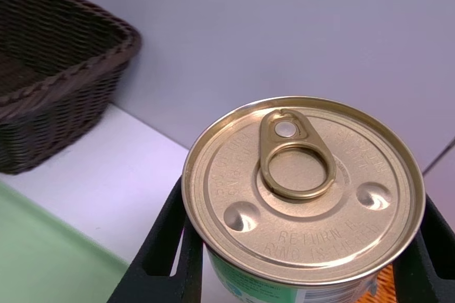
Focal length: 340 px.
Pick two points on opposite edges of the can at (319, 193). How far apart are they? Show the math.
Actual size ≈ 6.8 cm
Edges: (207, 250), (408, 149)
Size in pixels = sqrt((408 - 207)^2 + (250 - 149)^2) = 225 px
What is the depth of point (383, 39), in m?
0.26
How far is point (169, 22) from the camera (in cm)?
31.6
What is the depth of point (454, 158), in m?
0.28
